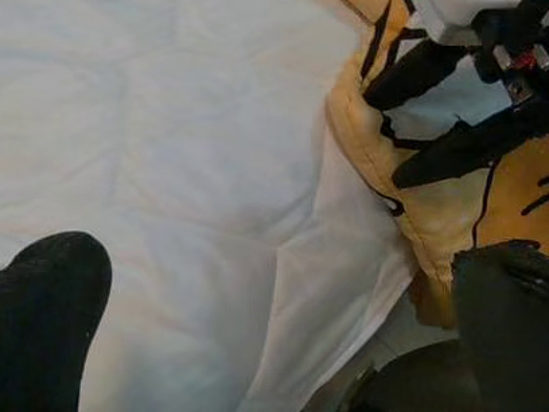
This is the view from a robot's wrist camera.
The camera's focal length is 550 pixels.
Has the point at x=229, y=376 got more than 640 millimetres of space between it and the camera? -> no
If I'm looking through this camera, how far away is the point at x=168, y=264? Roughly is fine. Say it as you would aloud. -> two hundred sixty-six millimetres
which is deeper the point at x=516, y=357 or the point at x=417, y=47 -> the point at x=417, y=47
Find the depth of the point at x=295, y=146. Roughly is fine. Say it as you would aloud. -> three hundred seventeen millimetres
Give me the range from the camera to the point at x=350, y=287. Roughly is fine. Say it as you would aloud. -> three hundred thirty-three millimetres
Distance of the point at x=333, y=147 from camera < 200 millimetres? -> no
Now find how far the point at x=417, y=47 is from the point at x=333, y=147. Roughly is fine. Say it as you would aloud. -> seventy-seven millimetres
